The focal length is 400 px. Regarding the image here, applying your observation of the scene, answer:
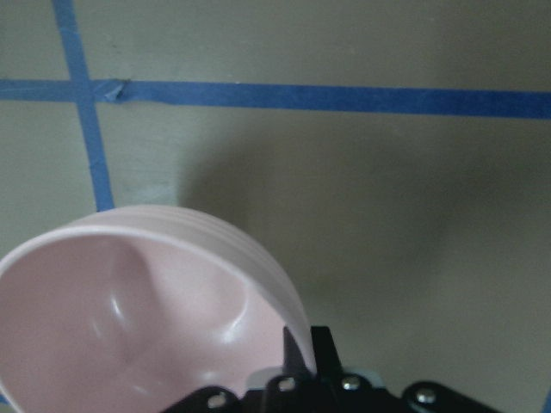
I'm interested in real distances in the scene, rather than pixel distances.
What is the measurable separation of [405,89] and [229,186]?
0.09m

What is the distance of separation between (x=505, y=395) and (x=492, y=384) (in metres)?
0.01

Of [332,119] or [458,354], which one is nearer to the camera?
[332,119]

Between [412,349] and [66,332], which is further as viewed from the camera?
[412,349]

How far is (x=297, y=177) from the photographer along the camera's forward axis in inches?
7.08

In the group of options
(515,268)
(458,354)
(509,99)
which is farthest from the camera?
(458,354)

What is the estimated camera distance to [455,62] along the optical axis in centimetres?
14.8

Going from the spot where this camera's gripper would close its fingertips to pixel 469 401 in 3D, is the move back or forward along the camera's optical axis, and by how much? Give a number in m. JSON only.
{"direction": "back", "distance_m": 0.058}

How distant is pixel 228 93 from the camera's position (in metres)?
0.17

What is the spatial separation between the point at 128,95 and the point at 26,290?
0.09m

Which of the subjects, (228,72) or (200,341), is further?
(200,341)

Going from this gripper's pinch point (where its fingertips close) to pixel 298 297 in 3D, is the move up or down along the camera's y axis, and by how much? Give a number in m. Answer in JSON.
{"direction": "up", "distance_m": 0.025}

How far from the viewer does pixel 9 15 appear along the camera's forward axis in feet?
0.58

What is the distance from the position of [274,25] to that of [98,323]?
0.14m

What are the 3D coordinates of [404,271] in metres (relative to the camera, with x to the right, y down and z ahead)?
(0.060, 0.030, 0.188)

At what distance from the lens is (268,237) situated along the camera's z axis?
19.6 cm

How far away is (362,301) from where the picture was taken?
0.20 meters

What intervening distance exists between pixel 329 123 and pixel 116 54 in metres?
0.10

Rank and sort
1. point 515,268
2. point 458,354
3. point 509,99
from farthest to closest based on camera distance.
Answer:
point 458,354
point 515,268
point 509,99

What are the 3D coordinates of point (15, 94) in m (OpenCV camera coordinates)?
(-0.126, -0.055, 0.192)

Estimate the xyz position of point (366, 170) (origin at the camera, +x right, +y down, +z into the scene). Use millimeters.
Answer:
(39, -16, 172)

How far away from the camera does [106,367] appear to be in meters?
0.17

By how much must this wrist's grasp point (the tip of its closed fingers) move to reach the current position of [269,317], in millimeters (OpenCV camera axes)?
(-15, -10, 14)

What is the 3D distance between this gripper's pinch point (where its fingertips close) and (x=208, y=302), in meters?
0.05

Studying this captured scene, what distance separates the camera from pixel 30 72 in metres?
0.19

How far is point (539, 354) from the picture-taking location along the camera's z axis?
19.2 cm

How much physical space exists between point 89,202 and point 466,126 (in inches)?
7.22
